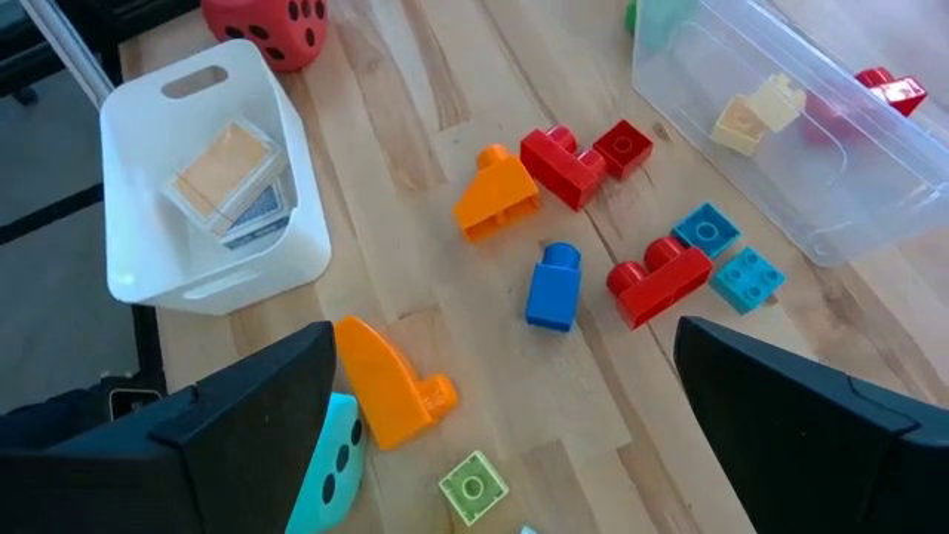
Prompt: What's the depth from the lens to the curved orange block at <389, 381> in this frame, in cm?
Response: Around 32.6 centimeters

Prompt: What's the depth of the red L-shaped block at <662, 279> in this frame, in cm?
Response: Around 31.6 centimeters

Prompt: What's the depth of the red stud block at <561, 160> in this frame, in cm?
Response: Around 35.6 centimeters

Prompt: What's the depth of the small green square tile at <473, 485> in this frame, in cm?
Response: Around 30.7 centimeters

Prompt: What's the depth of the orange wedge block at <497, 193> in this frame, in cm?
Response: Around 35.6 centimeters

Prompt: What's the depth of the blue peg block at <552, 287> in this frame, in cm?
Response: Around 32.8 centimeters

